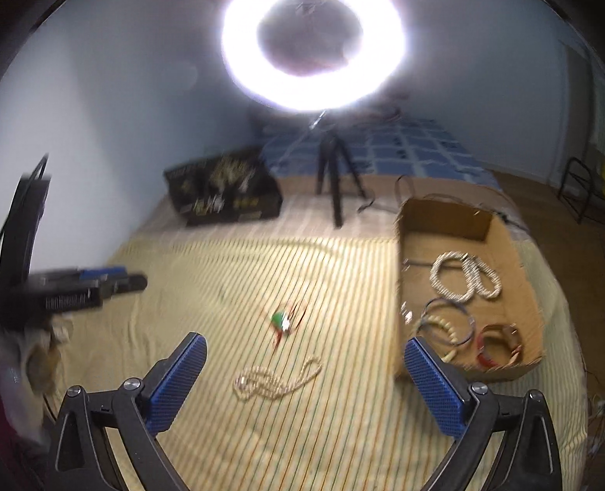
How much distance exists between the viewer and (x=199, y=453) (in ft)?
0.530

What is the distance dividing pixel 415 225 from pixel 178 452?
460mm

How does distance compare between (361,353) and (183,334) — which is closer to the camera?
(361,353)

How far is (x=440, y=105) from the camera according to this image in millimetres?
1176

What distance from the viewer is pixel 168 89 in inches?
22.84

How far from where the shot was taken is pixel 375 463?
0.141m

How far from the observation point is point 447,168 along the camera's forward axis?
23.88 inches

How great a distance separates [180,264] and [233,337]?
8.16 inches

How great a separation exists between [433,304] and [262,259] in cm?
25.8

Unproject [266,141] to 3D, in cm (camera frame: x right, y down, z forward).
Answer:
(-16.6, -48.3, 102.8)

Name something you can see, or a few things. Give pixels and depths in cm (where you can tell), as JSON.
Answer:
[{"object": "green pendant", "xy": [281, 321], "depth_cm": 28.1}, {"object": "red bangle", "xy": [496, 347]}, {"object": "cardboard box", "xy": [403, 236]}, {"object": "bead necklace", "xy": [276, 382]}]

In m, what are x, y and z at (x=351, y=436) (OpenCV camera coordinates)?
(0.047, 0.178, 0.168)

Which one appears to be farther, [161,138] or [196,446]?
[161,138]

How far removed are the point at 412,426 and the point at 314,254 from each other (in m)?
0.273

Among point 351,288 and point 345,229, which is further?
point 345,229

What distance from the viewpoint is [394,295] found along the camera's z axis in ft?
0.934

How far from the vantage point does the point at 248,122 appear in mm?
1109

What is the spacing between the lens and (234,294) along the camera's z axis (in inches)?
13.09
